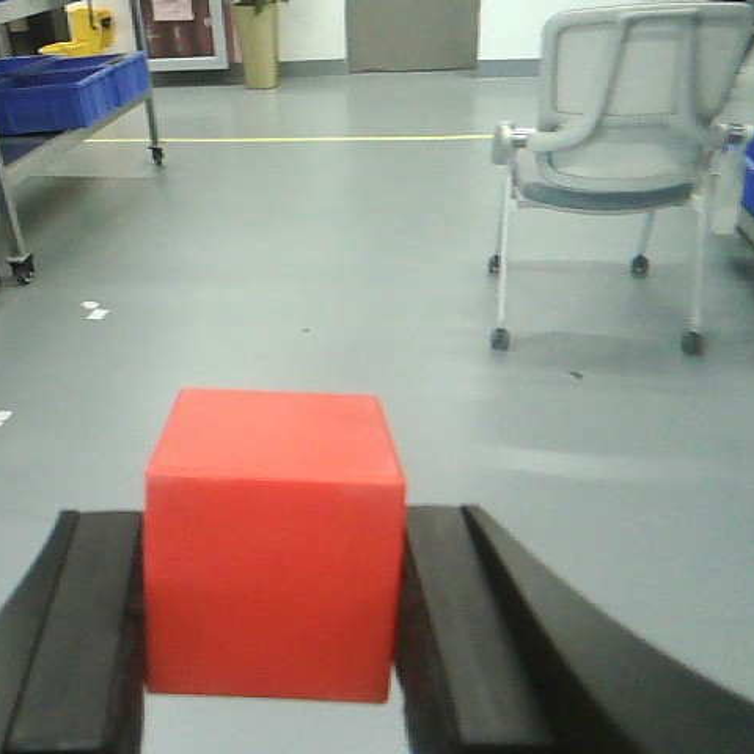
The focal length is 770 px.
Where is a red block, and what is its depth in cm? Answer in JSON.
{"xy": [274, 519], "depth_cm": 9.7}
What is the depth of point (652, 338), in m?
2.032
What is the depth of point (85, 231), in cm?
306.9
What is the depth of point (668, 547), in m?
1.406
